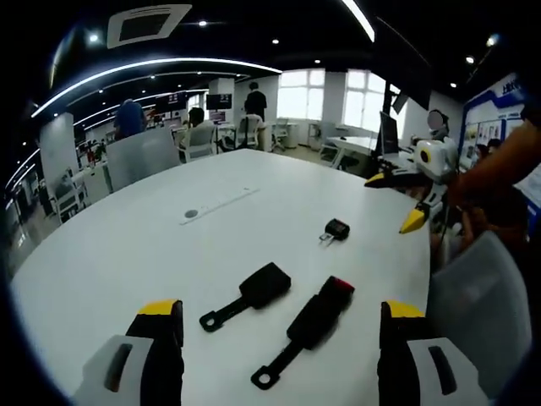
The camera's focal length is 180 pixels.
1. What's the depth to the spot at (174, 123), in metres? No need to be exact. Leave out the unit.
2.61
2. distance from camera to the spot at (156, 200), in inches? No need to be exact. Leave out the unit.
21
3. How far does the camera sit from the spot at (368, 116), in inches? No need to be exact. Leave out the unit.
130
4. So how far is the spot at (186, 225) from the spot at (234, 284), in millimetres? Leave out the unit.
232
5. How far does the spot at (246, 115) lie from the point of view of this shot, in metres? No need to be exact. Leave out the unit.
2.36
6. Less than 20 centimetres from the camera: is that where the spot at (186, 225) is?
No.
